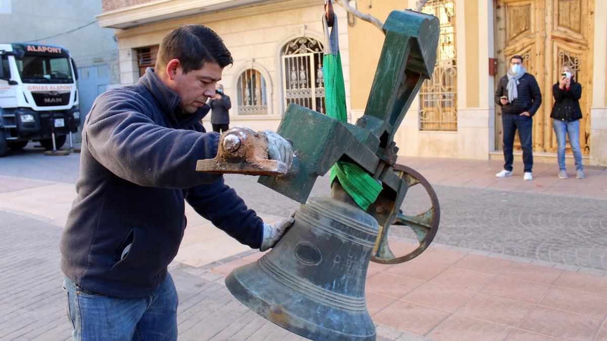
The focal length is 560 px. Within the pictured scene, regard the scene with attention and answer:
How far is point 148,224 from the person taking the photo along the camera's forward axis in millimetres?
2064

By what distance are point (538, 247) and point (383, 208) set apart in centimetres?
363

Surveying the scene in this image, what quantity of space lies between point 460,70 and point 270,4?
18.6 feet

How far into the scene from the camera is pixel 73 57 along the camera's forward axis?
899 inches

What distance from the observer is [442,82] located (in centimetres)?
1170

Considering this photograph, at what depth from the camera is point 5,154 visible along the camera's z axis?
16.0 metres

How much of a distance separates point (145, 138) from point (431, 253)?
433cm

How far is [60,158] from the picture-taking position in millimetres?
14969

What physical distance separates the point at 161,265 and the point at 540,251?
420cm

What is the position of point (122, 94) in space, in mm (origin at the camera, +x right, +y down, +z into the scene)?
(-593, -249, 1843)

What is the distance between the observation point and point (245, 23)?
602 inches

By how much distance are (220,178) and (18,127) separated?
15.0m

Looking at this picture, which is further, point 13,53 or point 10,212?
point 13,53

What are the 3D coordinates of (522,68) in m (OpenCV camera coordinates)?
(3.50, -1.63, 8.98)

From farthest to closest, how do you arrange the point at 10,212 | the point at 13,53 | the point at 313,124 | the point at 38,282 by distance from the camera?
the point at 13,53
the point at 10,212
the point at 38,282
the point at 313,124

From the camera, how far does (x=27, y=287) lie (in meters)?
4.88

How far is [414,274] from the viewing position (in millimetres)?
4781

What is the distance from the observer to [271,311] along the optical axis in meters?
1.70

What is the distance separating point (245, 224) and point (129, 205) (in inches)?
20.9

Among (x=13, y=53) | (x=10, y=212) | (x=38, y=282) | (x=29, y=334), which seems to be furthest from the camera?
(x=13, y=53)

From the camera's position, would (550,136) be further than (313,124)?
Yes

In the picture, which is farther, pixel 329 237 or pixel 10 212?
pixel 10 212

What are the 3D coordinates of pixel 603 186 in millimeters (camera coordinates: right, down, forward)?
(4340, 227, 8141)
